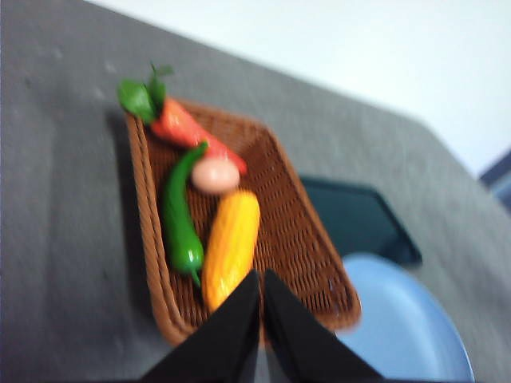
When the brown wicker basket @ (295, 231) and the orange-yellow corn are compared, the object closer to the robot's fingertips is the orange-yellow corn.
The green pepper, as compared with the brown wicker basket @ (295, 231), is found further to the left in the image.
